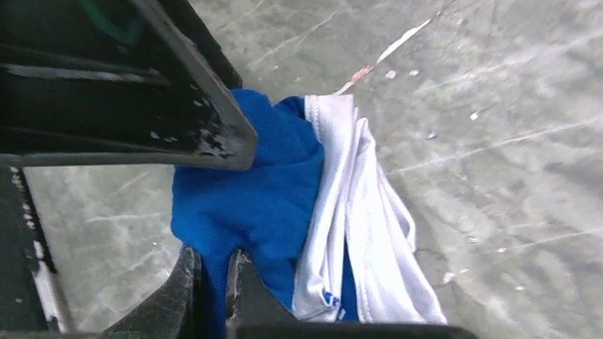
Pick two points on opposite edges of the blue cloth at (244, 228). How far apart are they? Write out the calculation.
Actual size ≈ 4.5 cm
Edge pixels: (173, 217), (305, 239)
Size in the image = √((305 - 173)² + (239 - 217)²) = 134 px
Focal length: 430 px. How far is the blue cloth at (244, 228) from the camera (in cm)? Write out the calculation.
Distance = focal length × actual size / size in the image = 430 × 4.5 / 134 = 14.4 cm
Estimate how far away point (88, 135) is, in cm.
12.1
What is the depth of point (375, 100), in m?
0.172
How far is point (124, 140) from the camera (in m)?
0.124
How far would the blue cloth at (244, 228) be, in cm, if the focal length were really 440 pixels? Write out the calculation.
Distance = focal length × actual size / size in the image = 440 × 4.5 / 134 = 14.8 cm
